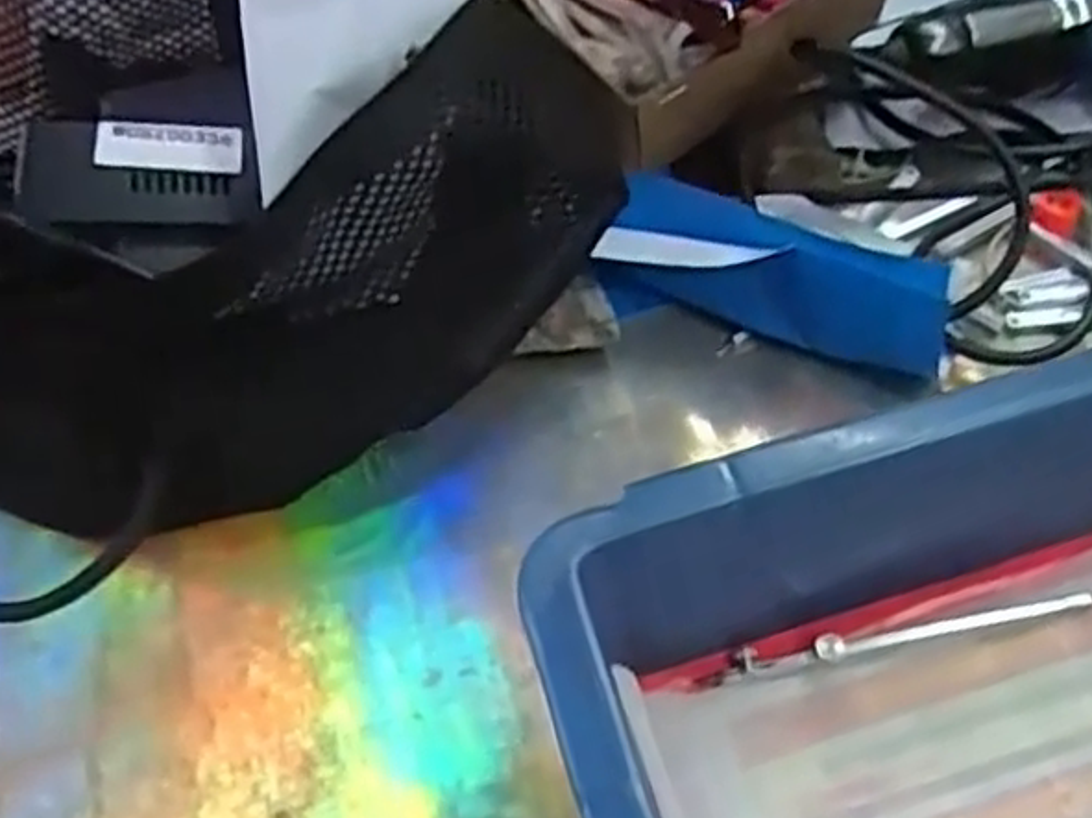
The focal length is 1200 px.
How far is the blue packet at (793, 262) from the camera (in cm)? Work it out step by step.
Endpoints: (602, 235), (948, 316)
Actual size ≈ 11.3 cm
Apparent size = √((948 − 602)² + (316 − 235)²) = 355 px
Depth = focal length × actual size / apparent size = 1200 × 11.3 / 355 = 38.2 cm
